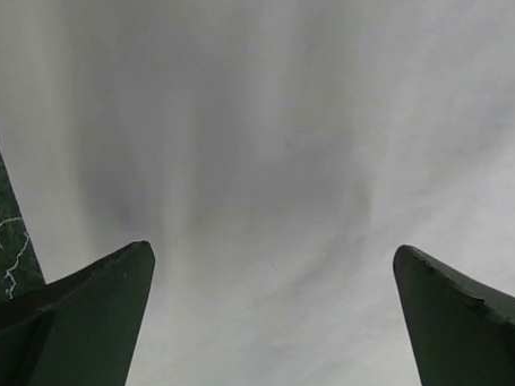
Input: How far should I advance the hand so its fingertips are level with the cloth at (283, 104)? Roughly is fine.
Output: approximately 4 cm
